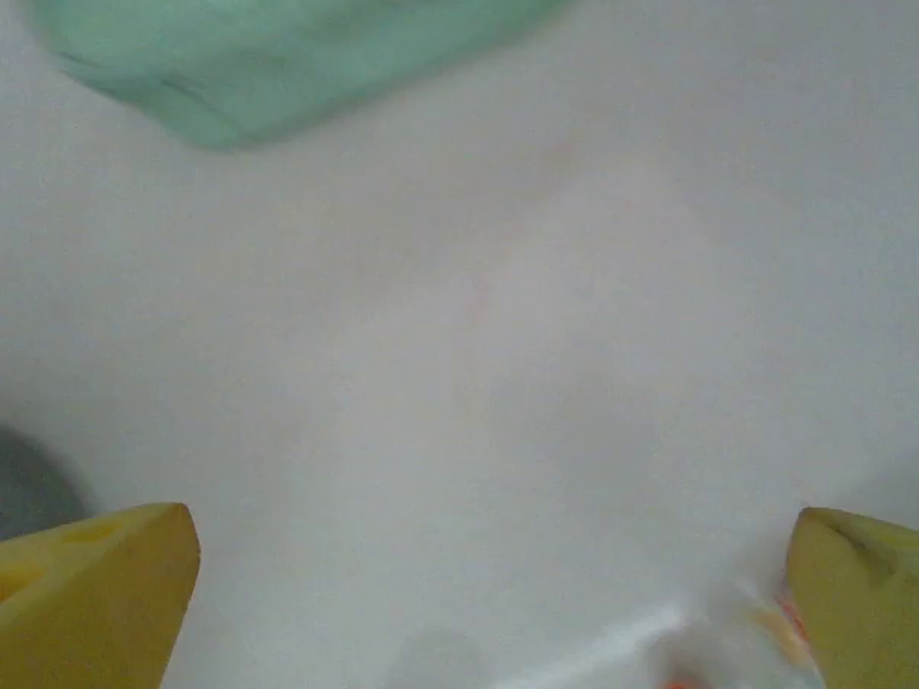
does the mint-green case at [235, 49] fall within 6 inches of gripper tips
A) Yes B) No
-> B) No
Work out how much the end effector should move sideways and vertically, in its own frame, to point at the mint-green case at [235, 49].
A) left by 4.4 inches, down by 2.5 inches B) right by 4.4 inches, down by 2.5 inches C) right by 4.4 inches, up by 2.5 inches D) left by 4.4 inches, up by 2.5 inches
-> D) left by 4.4 inches, up by 2.5 inches
